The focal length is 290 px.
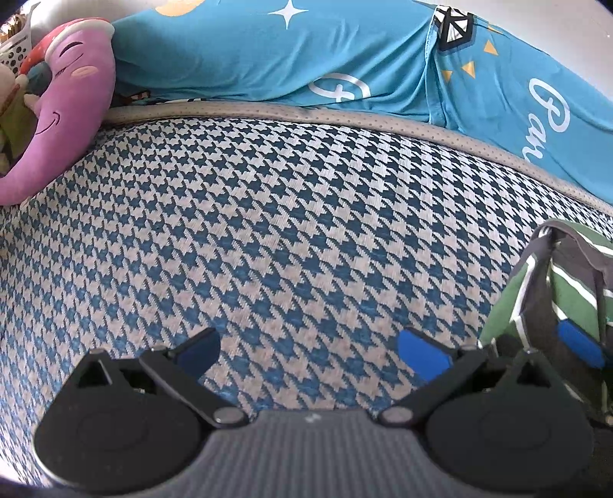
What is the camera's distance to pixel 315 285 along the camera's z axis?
0.211 meters

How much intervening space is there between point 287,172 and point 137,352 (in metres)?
0.208

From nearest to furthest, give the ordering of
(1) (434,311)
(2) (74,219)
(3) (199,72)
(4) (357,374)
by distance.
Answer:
(4) (357,374) → (1) (434,311) → (2) (74,219) → (3) (199,72)

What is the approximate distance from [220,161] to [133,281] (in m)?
0.150

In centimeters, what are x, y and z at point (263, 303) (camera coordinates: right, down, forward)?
(-3.6, 2.8, 20.3)

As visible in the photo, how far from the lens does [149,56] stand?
0.973 feet

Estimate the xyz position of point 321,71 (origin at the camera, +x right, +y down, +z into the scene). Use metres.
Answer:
(0.010, -0.237, 0.292)

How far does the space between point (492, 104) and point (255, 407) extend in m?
0.406

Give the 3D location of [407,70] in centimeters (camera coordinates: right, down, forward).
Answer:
(11.3, -23.2, 27.0)

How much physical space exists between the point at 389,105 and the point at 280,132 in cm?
14.1

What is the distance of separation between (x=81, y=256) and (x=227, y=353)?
191 mm

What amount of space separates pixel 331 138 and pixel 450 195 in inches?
5.62

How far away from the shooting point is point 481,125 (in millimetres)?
288

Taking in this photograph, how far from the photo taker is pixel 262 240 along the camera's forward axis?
0.748 feet

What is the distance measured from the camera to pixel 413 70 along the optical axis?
267 millimetres

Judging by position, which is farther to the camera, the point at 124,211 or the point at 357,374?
the point at 124,211

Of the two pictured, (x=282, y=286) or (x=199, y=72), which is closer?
(x=282, y=286)

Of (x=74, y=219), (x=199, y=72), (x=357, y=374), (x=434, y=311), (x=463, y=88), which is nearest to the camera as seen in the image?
(x=357, y=374)

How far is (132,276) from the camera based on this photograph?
210mm

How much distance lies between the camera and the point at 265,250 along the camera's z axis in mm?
224

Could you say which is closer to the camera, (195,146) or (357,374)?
(357,374)

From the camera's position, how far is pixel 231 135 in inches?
11.75

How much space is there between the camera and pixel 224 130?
0.306m
